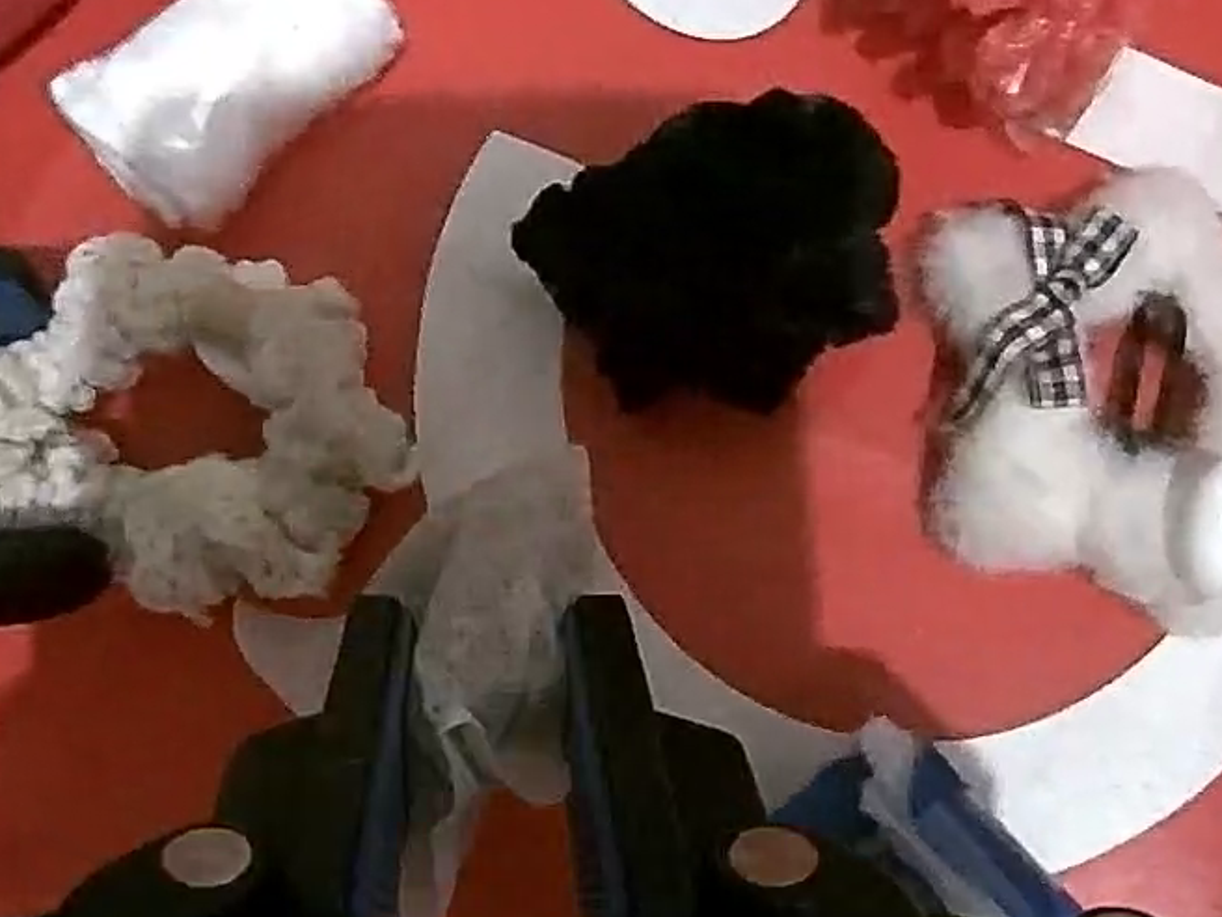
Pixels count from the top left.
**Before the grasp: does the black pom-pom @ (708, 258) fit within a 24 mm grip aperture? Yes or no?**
no

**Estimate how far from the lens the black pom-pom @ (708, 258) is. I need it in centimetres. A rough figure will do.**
13 cm.

